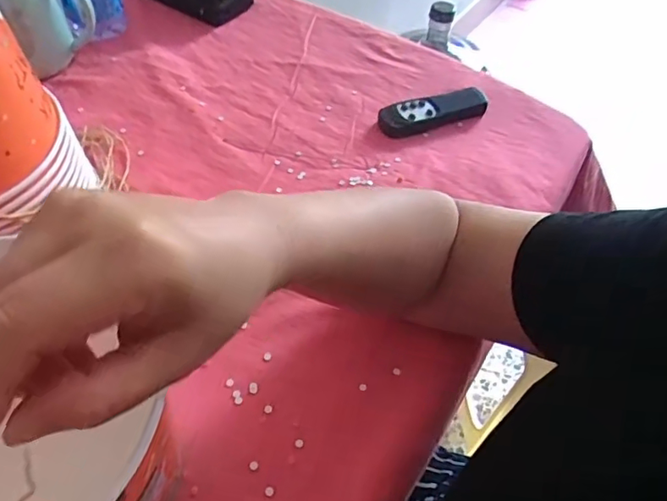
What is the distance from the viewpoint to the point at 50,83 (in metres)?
0.583

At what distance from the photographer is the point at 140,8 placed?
677mm

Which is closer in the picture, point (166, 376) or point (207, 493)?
point (166, 376)

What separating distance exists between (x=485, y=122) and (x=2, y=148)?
434 mm

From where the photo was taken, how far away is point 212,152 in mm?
517

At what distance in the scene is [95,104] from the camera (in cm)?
55.7

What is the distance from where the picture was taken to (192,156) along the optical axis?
514 millimetres

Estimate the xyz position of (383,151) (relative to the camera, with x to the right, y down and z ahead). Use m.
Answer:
(0.048, -0.095, 0.527)

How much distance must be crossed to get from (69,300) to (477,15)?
8.585ft

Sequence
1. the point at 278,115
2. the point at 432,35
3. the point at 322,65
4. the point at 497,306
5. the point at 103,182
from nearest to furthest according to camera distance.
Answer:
the point at 497,306
the point at 103,182
the point at 278,115
the point at 322,65
the point at 432,35

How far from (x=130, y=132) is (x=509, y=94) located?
40.3cm

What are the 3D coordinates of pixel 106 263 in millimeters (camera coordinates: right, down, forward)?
(-63, 4, 152)

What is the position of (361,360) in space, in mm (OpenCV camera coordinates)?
(20, 78, 391)

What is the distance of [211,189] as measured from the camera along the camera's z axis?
49.2 centimetres

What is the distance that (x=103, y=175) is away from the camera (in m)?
0.492

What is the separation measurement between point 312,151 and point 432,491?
0.343m

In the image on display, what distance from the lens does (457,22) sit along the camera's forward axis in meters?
2.315

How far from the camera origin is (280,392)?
378mm

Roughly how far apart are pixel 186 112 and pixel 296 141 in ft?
0.376

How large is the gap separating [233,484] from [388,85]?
43.5cm

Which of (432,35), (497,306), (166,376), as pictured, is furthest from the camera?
(432,35)

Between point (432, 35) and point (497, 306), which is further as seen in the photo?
point (432, 35)

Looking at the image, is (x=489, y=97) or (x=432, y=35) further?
(x=432, y=35)
